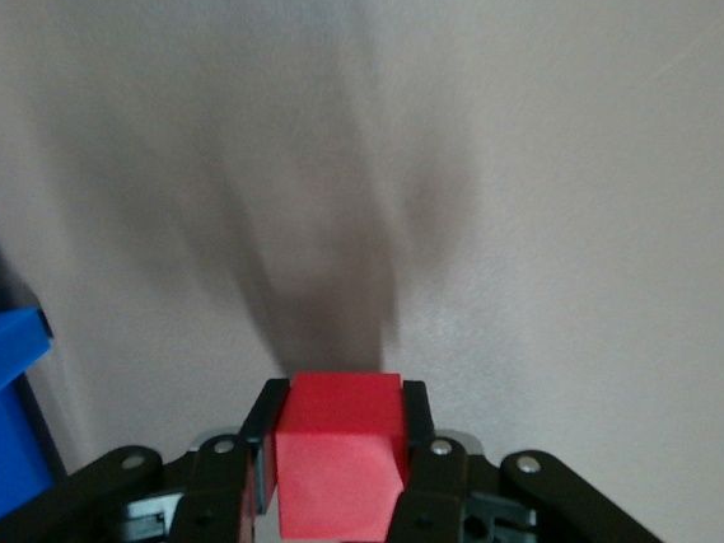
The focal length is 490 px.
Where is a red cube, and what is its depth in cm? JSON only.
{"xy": [341, 448], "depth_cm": 12.8}
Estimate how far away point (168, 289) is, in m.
0.176
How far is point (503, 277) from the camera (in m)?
0.174
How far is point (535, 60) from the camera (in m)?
0.153
